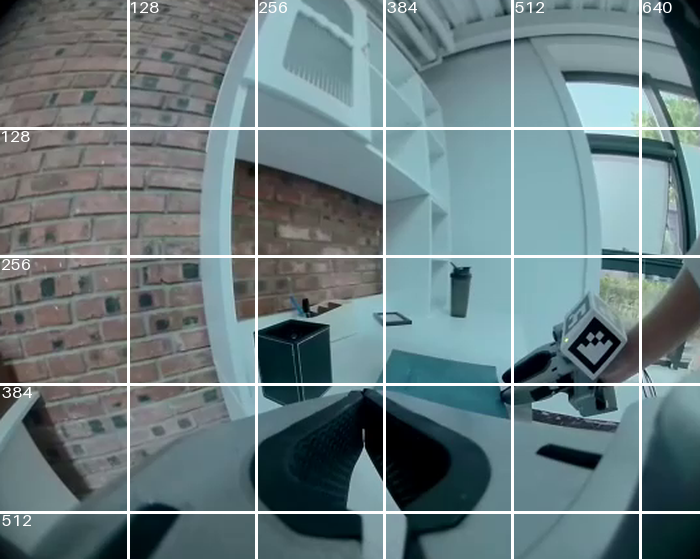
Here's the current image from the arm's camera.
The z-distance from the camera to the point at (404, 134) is 73 cm.
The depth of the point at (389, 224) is 85 cm.
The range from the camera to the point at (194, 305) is 43 cm.
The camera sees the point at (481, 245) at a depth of 103 cm.
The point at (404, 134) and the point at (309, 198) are 51 cm apart.
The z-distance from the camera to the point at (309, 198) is 68 cm.
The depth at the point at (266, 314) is 58 cm.
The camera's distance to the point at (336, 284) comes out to 79 cm.
